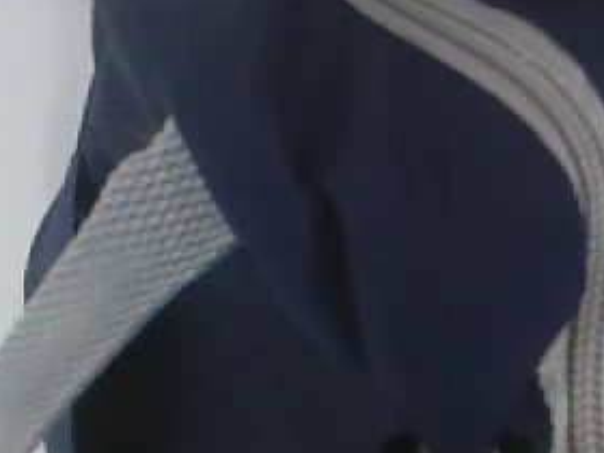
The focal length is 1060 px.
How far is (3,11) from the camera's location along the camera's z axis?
393 millimetres

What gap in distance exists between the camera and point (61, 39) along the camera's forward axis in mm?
389

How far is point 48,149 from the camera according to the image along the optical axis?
38.4 centimetres

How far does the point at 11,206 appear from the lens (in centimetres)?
38.2
